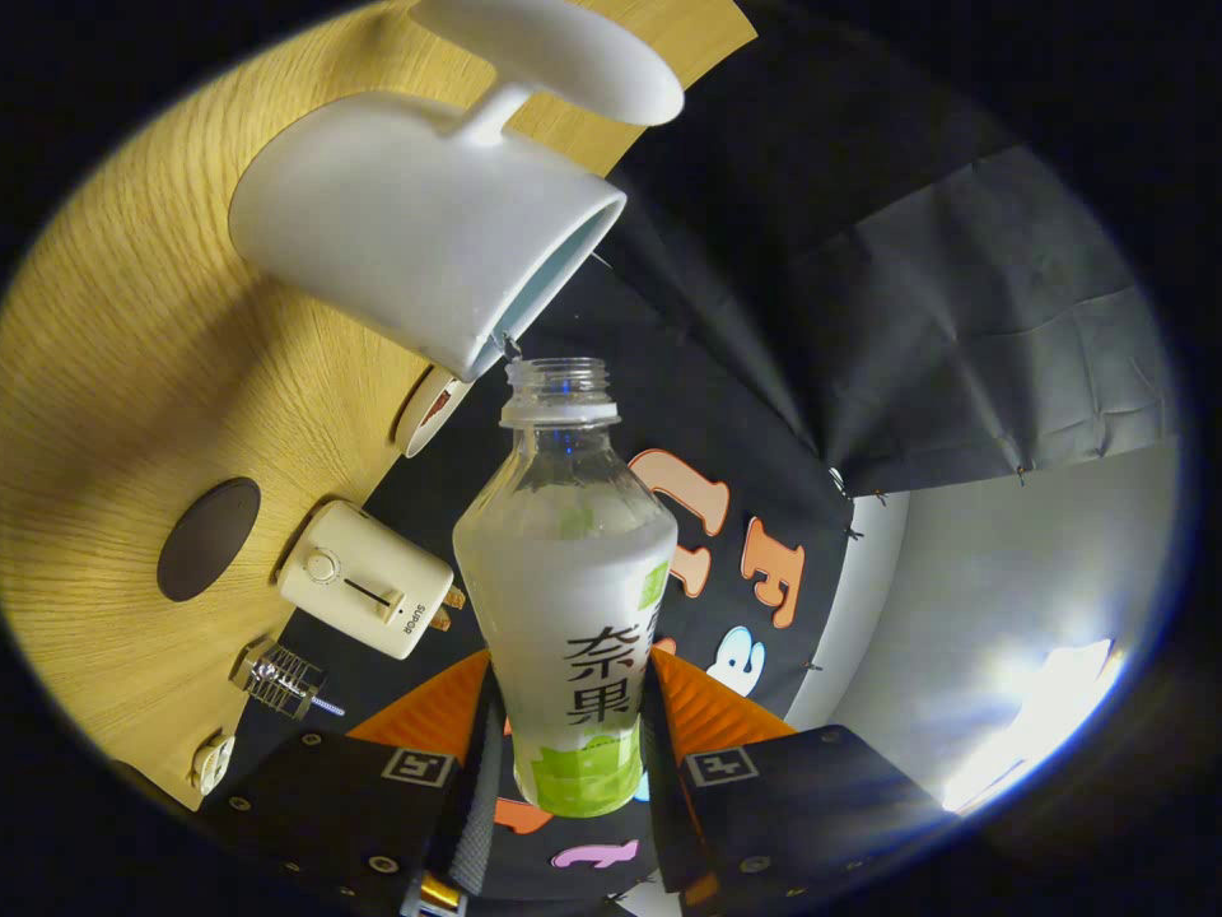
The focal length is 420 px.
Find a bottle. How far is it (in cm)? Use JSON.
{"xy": [567, 530], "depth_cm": 8.3}
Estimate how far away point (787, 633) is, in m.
0.877
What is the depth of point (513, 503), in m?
0.088
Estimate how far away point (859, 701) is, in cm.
137.3
